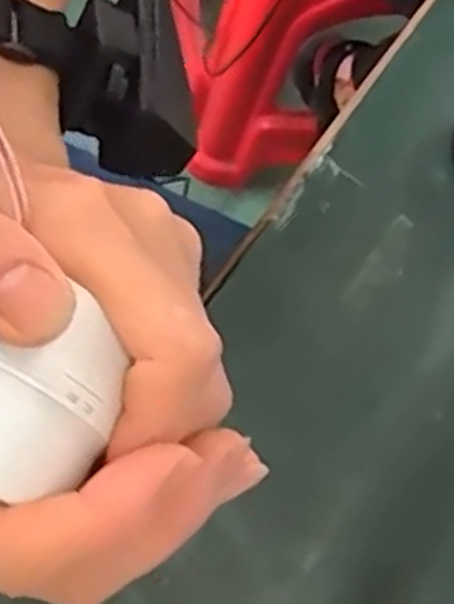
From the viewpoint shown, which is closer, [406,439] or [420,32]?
[406,439]

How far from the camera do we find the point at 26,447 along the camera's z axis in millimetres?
179

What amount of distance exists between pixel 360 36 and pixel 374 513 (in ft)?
2.301

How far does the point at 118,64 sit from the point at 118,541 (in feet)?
0.541

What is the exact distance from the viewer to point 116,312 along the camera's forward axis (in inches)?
7.32

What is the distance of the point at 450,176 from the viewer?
1.247 ft

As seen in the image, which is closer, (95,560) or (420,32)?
(95,560)

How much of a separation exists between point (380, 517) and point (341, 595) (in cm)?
3.3

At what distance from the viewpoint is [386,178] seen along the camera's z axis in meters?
0.377

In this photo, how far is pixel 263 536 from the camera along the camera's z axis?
0.332 m

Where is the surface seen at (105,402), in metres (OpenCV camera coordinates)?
(-0.027, 0.022, 0.190)

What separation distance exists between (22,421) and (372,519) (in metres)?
0.198

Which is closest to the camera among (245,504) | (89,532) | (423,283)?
(89,532)

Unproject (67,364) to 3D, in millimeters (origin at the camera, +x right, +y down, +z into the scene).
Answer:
(-34, 13, 183)

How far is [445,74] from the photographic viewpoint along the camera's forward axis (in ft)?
1.281

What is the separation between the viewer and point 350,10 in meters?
0.844

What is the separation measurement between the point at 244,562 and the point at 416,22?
24.5 centimetres

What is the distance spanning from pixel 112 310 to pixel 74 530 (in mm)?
47

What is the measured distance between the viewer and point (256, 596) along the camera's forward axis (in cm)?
32.9

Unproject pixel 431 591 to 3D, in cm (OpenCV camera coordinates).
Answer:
(7.8, 11.1, 34.0)

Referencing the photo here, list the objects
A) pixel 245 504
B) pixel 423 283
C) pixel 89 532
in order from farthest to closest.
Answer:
pixel 423 283, pixel 245 504, pixel 89 532

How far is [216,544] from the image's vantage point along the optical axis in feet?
1.084

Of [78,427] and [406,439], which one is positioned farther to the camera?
[406,439]
